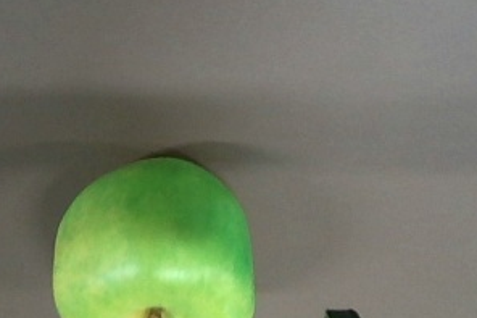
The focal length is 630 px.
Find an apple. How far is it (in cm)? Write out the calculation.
Position in the image: (152, 251)
Edge pixels: (55, 298), (248, 234)
Span in pixels = sqrt((248 - 55)**2 + (298 - 234)**2) = 203 px
Real span ~ 7.6 cm
Depth = focal length * real span / span in pixels = 630 * 7.6 / 203 = 23.6 cm
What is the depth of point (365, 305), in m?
0.303
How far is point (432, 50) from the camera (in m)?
0.240
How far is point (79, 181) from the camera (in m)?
0.277
